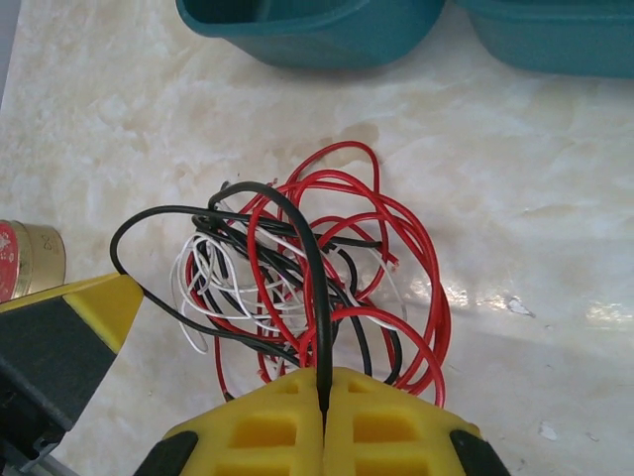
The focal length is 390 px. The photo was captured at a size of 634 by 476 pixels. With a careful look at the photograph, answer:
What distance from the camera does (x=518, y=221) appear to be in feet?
0.611

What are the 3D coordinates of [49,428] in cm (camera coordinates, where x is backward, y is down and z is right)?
(-16.8, 8.1, -11.7)

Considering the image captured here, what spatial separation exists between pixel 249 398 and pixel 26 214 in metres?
0.476

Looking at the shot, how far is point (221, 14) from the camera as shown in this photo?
0.835ft

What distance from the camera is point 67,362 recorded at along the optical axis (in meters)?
0.165

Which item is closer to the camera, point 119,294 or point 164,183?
point 119,294

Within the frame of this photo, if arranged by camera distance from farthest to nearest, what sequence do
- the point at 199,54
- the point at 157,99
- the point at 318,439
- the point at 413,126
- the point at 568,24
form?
1. the point at 157,99
2. the point at 199,54
3. the point at 413,126
4. the point at 568,24
5. the point at 318,439

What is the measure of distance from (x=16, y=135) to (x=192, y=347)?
39.2 centimetres

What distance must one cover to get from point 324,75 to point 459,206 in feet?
0.409

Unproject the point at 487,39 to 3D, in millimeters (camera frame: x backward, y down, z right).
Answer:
(-169, -89, 75)

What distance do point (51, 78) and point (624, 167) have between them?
540 millimetres

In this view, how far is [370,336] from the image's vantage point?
0.706ft

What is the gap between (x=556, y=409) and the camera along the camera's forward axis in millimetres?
169

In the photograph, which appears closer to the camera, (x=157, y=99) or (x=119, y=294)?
(x=119, y=294)

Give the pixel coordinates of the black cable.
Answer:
(317,288)

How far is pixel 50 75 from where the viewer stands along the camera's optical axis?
44.4 centimetres

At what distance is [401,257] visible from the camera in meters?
0.212

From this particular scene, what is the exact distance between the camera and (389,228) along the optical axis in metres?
0.218

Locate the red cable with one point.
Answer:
[437,297]
